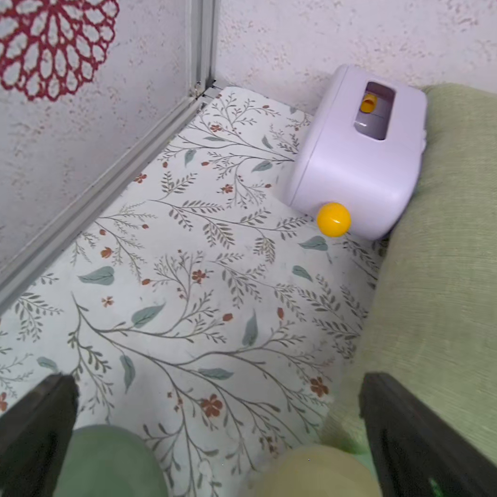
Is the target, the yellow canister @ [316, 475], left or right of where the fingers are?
Right.
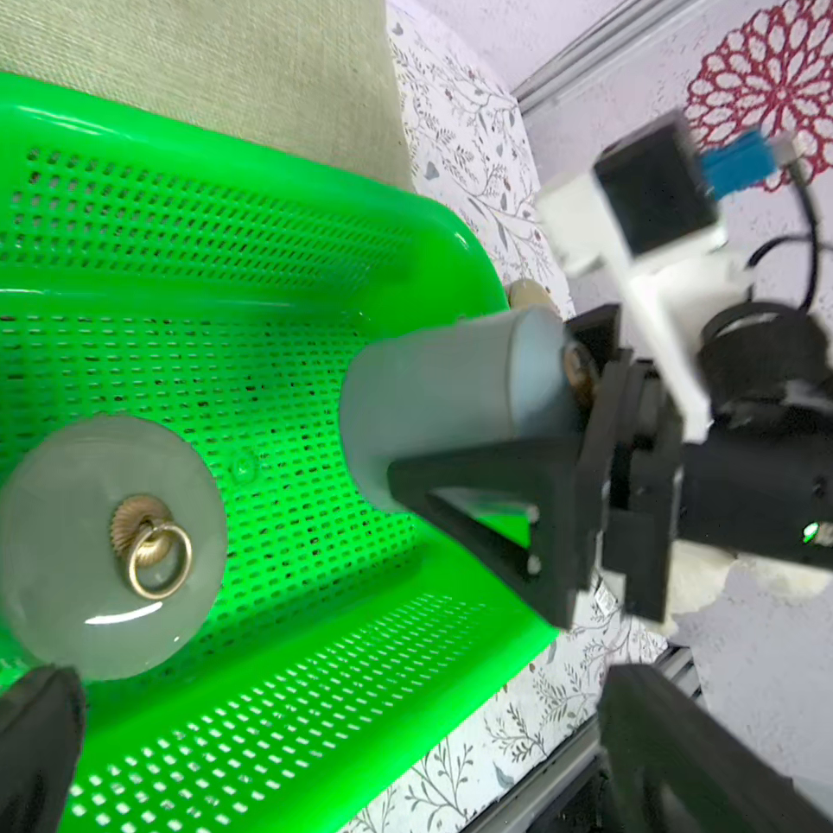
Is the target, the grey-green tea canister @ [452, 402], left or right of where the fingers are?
Right.
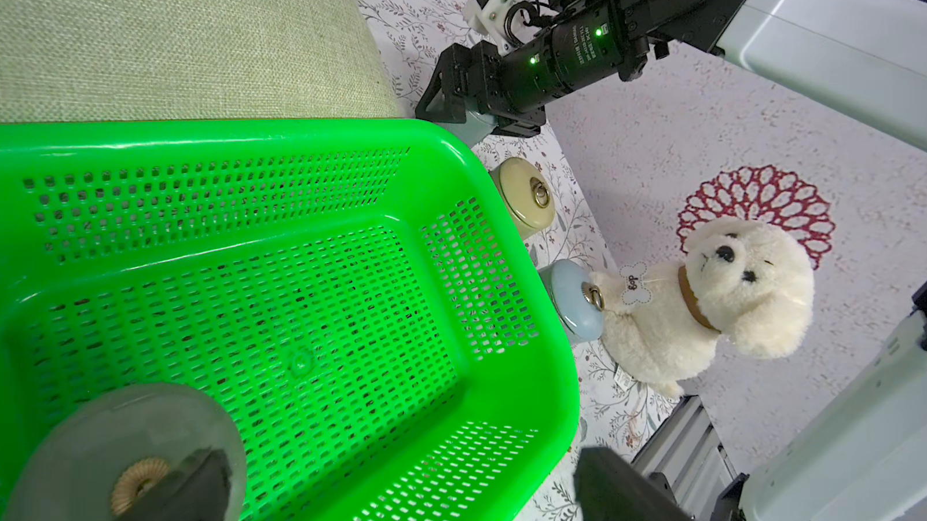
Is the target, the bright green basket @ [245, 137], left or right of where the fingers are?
Left.
